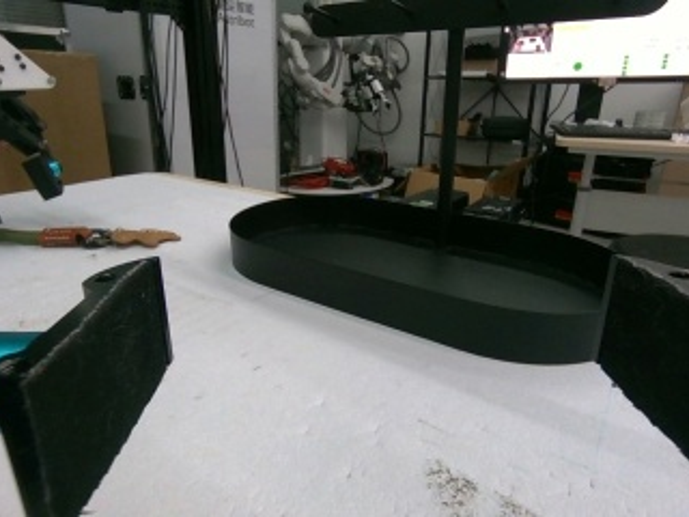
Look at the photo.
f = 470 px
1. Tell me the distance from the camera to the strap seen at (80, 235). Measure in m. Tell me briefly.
Looks like 0.39 meters.
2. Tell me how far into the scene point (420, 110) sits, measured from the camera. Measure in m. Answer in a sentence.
The camera is 3.41 meters from point (420, 110).
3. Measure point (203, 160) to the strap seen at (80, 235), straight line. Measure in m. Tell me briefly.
1.17 meters
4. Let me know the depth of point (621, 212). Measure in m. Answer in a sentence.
That's 1.67 meters.
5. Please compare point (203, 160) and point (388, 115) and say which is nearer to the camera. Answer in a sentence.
Point (203, 160) is closer to the camera.
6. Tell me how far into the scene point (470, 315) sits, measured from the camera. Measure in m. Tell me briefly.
0.24 meters, roughly.
